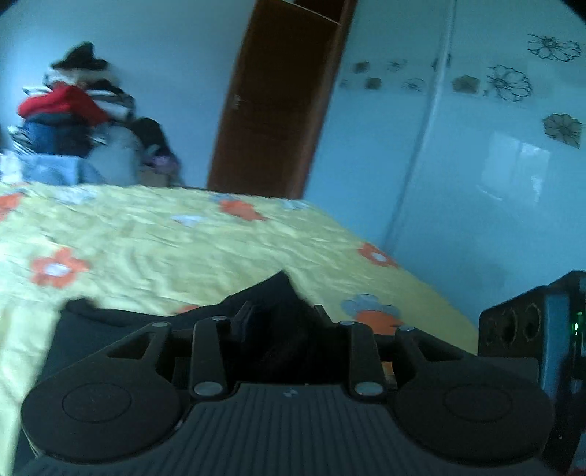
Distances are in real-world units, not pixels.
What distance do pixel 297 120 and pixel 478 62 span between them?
6.640 feet

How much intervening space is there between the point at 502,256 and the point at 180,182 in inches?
92.69

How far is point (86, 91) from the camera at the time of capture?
122.0cm

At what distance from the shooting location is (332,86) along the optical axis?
4.434 ft

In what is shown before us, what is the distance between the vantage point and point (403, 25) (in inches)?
33.70

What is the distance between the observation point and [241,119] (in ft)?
7.31

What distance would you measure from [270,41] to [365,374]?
2677mm

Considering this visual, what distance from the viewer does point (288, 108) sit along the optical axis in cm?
234.2

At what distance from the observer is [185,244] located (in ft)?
1.37

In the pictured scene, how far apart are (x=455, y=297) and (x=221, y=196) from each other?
73.4 centimetres

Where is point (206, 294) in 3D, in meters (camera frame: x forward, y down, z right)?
(0.323, 0.060, -0.105)

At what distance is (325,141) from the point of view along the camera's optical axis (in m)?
1.41

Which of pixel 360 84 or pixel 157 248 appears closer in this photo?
pixel 157 248

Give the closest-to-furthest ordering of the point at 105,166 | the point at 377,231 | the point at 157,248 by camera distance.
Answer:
1. the point at 157,248
2. the point at 377,231
3. the point at 105,166

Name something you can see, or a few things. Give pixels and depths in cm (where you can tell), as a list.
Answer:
- black speaker [527,322]
- black pants [279,311]
- brown door [279,99]: 226.7 cm
- yellow flowered bed [182,249]: 40.1 cm

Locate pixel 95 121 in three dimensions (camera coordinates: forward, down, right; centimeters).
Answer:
(134.7, -84.6, -132.2)

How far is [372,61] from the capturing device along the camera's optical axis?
1.06 meters

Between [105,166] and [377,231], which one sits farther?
[105,166]
